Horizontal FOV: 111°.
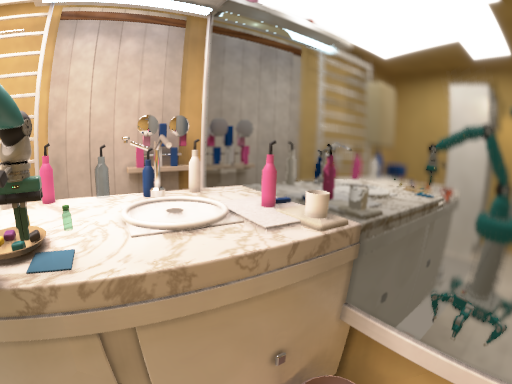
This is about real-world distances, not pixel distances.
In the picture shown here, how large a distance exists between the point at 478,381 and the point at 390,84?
96.9cm

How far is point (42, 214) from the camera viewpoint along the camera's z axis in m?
0.77

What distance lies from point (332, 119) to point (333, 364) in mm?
1087

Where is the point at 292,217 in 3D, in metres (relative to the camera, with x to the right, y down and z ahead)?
(0.122, 0.085, 0.876)

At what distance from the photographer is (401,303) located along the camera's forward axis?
721mm

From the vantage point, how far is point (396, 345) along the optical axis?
70.8 centimetres

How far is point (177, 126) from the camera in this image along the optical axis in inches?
76.04

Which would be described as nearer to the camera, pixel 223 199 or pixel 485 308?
pixel 485 308

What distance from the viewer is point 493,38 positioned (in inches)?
15.78

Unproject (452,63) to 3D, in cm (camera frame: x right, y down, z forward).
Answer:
(54.0, -35.3, 52.4)

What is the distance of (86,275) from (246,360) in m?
0.54

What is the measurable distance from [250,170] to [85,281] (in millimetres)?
1107

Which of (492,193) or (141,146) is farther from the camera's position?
(141,146)

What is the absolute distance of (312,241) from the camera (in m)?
0.73

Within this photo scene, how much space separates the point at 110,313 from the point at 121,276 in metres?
0.09

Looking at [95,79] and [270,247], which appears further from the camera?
[95,79]

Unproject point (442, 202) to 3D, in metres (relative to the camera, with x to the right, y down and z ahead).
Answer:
(0.519, 0.029, 0.609)

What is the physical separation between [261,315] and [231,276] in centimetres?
19.1

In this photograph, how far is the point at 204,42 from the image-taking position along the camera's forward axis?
82.29 inches

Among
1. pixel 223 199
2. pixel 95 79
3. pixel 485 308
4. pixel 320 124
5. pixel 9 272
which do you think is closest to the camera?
pixel 9 272

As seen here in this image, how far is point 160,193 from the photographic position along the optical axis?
1105 mm

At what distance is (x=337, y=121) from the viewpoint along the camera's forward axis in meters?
0.91

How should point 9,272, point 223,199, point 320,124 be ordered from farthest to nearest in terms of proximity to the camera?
point 223,199 → point 320,124 → point 9,272
